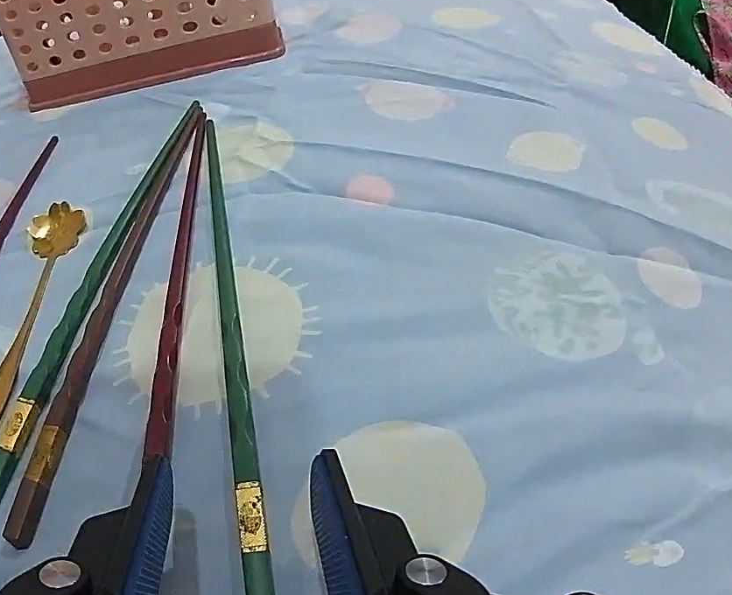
[INFO] distance the green chopstick near (x=234, y=361) to the pale blue cloth near (x=545, y=238): 12.7 cm
[INFO] the brown chopstick near (x=86, y=360) depth from viewpoint: 16.4 cm
[INFO] the surface at (x=671, y=479) to the brown chopstick near (x=86, y=360) straight line: 19.3 cm
